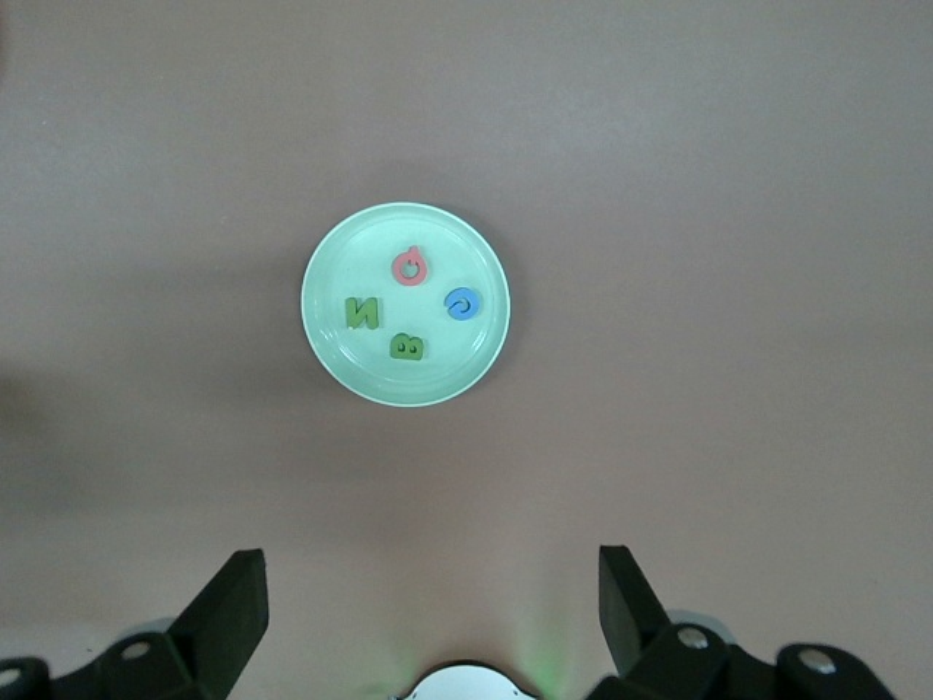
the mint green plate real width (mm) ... 197
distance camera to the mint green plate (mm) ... 561
